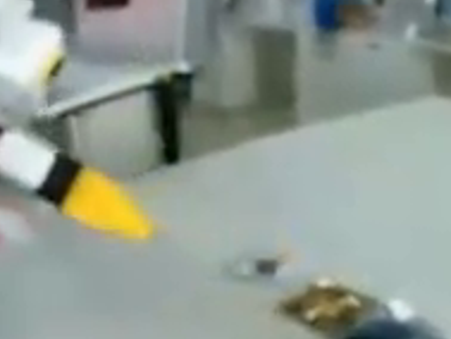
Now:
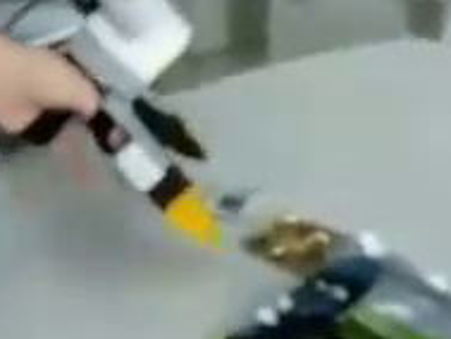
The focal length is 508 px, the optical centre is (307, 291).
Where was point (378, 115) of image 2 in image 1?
[404, 179]
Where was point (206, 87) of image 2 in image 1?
[231, 150]
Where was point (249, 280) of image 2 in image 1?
out of view
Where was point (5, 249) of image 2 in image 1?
[46, 303]
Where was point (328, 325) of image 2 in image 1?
out of view
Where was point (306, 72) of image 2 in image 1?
[334, 134]
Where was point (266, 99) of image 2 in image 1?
[296, 161]
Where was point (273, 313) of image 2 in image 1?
out of view
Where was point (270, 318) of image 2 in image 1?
out of view
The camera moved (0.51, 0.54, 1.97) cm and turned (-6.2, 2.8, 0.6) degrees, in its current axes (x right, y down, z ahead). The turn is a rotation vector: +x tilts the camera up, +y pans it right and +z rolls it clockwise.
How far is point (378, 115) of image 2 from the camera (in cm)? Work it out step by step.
Match in image 1: (404, 179)
Lens distortion: too large to triangulate
Estimated depth ≈ 62.3 cm
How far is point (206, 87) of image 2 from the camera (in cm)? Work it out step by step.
Match in image 1: (231, 150)
Lens distortion: too large to triangulate
Estimated depth ≈ 69.7 cm
